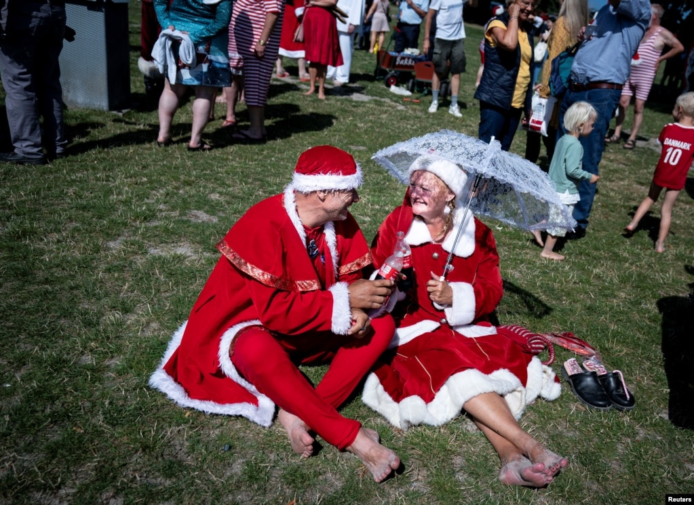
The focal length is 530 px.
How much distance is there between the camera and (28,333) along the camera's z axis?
3.17m

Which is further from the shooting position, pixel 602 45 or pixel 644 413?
pixel 602 45

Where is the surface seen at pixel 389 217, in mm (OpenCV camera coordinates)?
(261, -215, 3301)

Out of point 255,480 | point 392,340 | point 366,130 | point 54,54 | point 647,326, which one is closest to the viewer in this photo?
point 255,480

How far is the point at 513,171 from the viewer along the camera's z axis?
278 cm

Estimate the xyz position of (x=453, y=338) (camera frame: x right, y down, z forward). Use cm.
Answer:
(63, 51, 312)

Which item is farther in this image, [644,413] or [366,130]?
[366,130]

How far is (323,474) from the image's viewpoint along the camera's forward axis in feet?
8.48

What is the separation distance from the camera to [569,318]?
427cm

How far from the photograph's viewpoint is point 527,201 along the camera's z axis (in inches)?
122

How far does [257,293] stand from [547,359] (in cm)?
216

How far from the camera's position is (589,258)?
548 centimetres

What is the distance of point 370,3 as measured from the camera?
73.5 feet

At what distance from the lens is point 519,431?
2.72 meters

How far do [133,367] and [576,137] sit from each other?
437 cm

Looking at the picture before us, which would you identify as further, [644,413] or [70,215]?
[70,215]

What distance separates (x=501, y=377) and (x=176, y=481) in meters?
1.75

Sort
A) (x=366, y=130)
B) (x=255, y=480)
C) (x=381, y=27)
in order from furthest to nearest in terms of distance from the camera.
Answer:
(x=381, y=27), (x=366, y=130), (x=255, y=480)

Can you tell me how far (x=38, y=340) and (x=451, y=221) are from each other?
8.31ft

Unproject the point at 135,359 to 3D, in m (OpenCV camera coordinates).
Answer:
(-1.23, 0.62, 3.09)

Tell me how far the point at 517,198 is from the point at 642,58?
29.9ft

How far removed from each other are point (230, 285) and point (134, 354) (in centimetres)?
88

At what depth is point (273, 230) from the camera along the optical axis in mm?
2674
